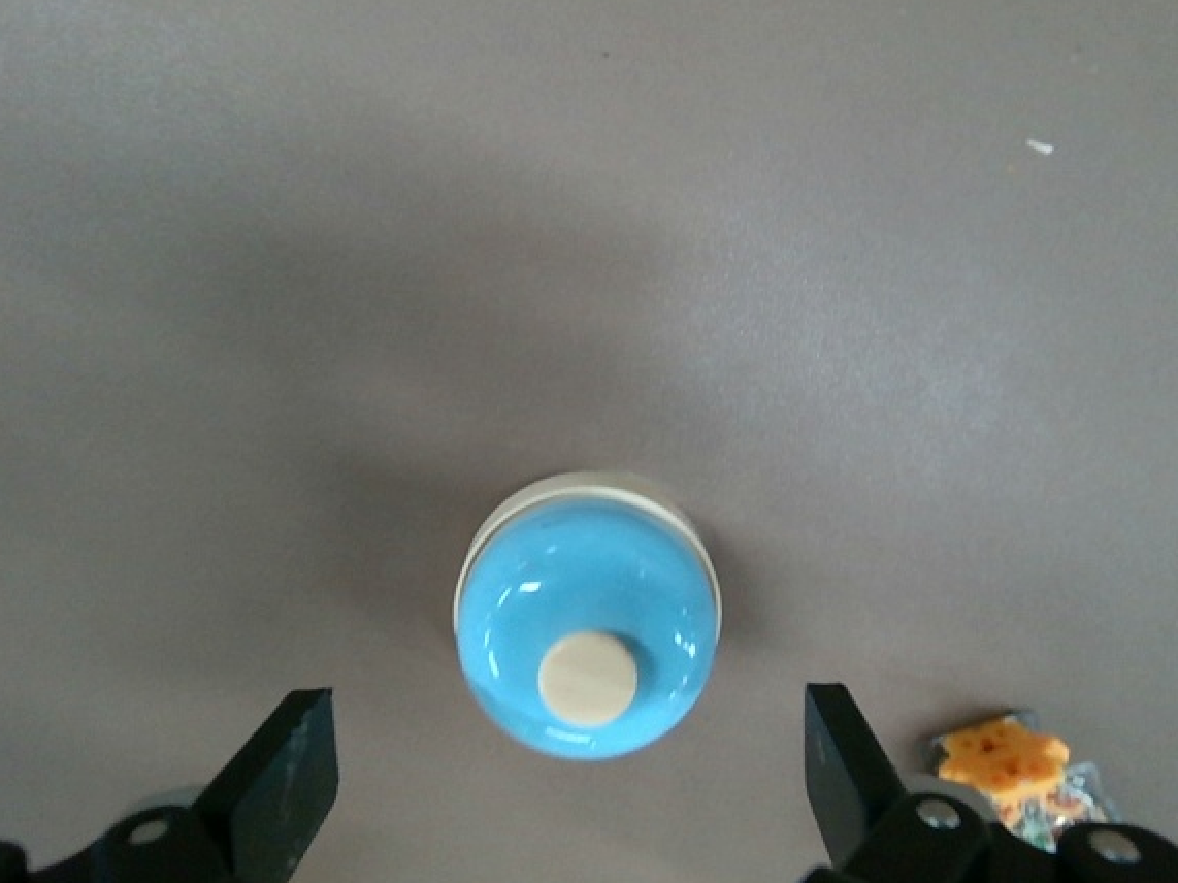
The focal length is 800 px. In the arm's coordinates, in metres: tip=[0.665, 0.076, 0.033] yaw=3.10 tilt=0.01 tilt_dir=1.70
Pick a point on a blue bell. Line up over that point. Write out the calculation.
Blue bell: at (589, 615)
Where the gripper would land: (569, 700)
Error right in the picture ≈ 0.005 m
Error up in the picture ≈ 0.018 m
Picture right, in the arm's axes = (cos(yaw), sin(yaw)) = (cos(3.10), sin(3.10)) = (-0.999, 0.042)
Picture up, in the arm's axes = (-sin(yaw), cos(yaw)) = (-0.042, -0.999)
Move = error right * picture right + error up * picture up = 0.005 * (-0.999, 0.042) + 0.018 * (-0.042, -0.999) = (-0.006, -0.018) m
New position = tip + move = (0.665, 0.076) + (-0.006, -0.018) = (0.659, 0.058) m
Length of the move = sqrt((-0.006)^2 + (-0.018)^2) = 0.019 m
Lined up already (within 0.02 m)? 0.019 < 0.02, so yes
